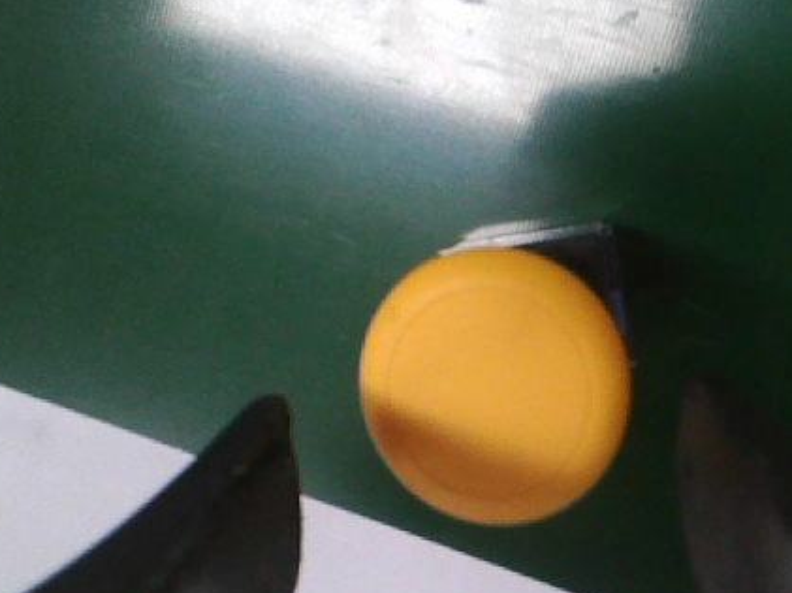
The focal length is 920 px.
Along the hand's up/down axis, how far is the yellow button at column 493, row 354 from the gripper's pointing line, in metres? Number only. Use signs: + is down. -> -0.012
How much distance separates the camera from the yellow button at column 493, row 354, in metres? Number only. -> 0.117
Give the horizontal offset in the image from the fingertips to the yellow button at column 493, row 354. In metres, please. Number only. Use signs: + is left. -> +0.001
